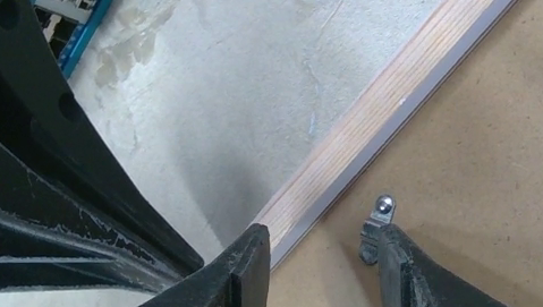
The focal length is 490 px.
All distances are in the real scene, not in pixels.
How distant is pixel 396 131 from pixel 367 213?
28 mm

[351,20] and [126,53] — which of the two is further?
[126,53]

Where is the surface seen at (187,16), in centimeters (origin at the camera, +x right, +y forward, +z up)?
(-4.1, 25.8, 6.9)

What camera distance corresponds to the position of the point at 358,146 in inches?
6.06

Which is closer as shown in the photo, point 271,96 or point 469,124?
point 469,124

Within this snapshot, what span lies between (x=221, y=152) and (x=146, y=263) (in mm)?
69

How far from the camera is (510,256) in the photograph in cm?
12.7

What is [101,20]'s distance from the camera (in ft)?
1.036

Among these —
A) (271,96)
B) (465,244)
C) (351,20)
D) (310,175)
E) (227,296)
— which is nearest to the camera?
(227,296)

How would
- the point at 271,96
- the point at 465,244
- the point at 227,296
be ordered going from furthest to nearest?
the point at 271,96 > the point at 465,244 > the point at 227,296

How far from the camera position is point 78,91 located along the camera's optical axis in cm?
32.1

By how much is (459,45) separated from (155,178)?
16.6 cm

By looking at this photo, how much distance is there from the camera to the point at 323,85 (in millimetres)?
191

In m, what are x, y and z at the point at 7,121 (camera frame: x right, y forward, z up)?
(-0.071, 0.143, 0.008)

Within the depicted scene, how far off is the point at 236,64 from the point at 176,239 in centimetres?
8.7

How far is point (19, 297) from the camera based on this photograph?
33.4 centimetres

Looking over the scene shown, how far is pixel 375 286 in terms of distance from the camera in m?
0.152

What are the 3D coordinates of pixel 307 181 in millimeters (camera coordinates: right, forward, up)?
(13, 165, -10)

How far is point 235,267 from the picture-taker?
104mm

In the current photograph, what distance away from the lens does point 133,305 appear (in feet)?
0.815

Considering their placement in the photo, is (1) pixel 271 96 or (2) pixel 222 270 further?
(1) pixel 271 96

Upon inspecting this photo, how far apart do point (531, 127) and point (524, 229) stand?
0.028 meters
